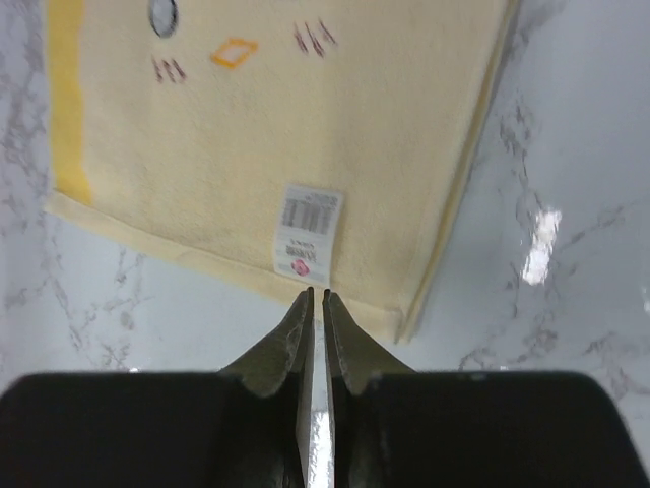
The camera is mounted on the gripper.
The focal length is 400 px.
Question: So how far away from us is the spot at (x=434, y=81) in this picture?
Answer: The depth is 162 mm.

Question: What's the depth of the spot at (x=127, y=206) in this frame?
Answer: It's about 242 mm away.

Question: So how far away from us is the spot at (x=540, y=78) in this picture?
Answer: Looks like 147 mm.

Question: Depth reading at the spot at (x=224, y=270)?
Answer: The depth is 225 mm.

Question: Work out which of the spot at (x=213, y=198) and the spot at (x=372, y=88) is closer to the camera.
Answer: The spot at (x=372, y=88) is the nearer one.

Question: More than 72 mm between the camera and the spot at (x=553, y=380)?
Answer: no

